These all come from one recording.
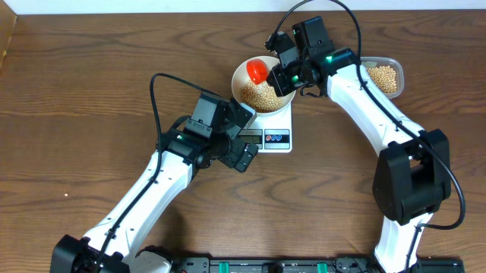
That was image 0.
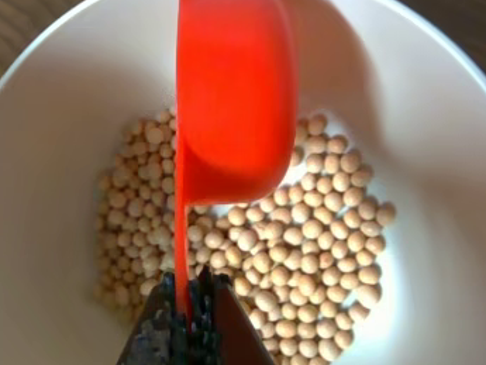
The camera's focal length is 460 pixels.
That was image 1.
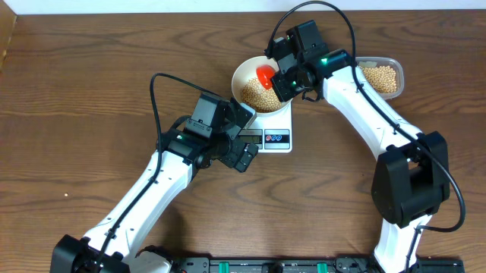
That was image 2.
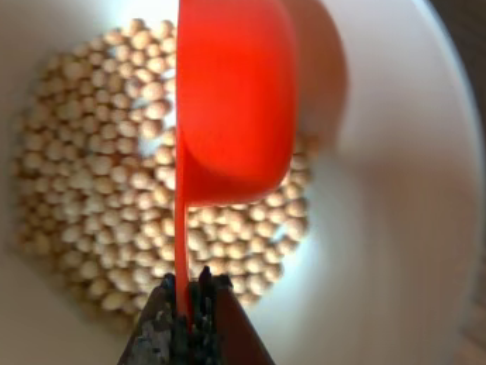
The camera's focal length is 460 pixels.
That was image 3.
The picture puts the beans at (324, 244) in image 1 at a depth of 6.8 inches.
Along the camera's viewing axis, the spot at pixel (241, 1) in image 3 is 4.4 inches out.
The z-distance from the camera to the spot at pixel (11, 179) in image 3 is 6.5 inches.
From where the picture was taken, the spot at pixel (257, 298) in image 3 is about 6.7 inches away.
